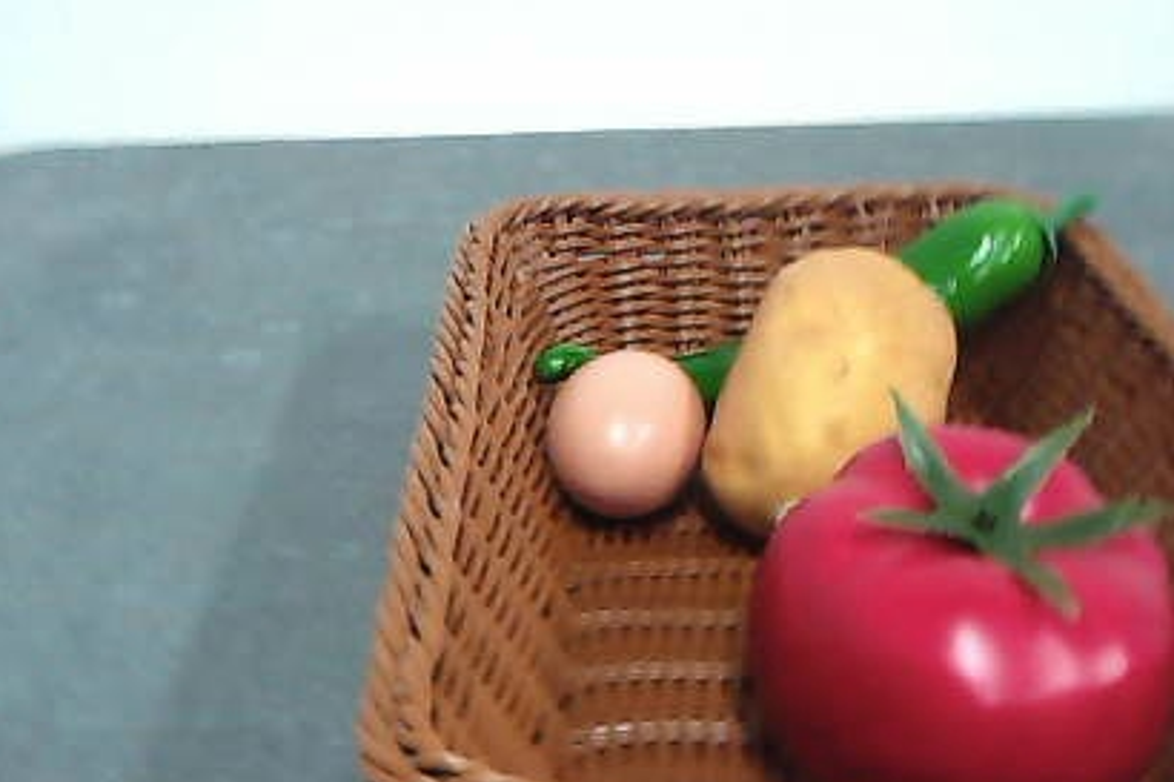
how wide would u say the small pale pink fruit at pixel (625, 433) is
=> Best guess: 41 mm.
Identify whichever of the orange-brown rounded fruit at pixel (826, 382) and the green pepper lies farther from the camera.
=> The green pepper is farther.
Work out how far the small pale pink fruit at pixel (625, 433) is from the camera's viewpoint.
=> Roughly 338 mm from the viewpoint.
